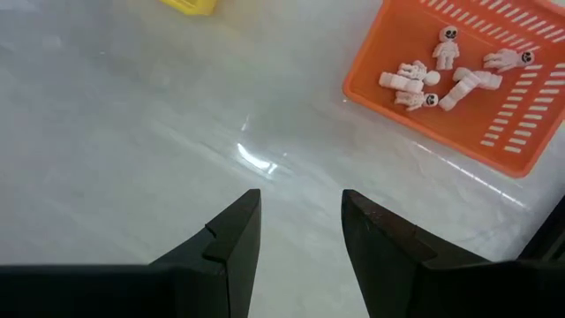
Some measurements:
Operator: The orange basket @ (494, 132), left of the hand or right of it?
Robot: Right.
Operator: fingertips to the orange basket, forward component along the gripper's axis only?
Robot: Approx. 0.142 metres.
